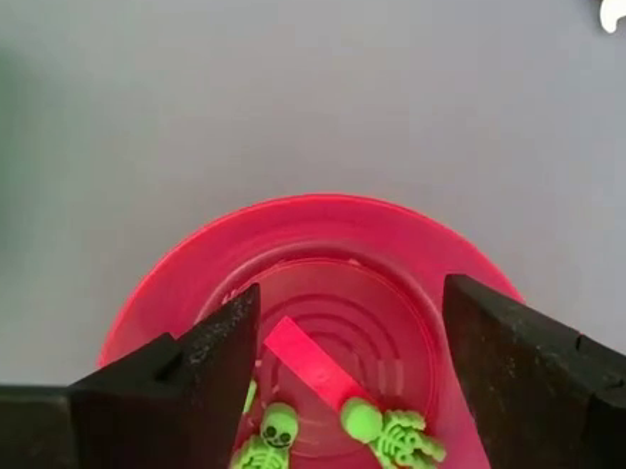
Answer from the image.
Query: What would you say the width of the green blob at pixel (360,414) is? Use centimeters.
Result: Somewhere near 1.3cm.
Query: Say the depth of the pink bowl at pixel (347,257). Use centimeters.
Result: Estimated at 15.4cm.
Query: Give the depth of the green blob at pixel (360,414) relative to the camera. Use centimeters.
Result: Around 14.3cm.
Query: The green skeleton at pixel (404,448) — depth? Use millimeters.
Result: 143mm or so.
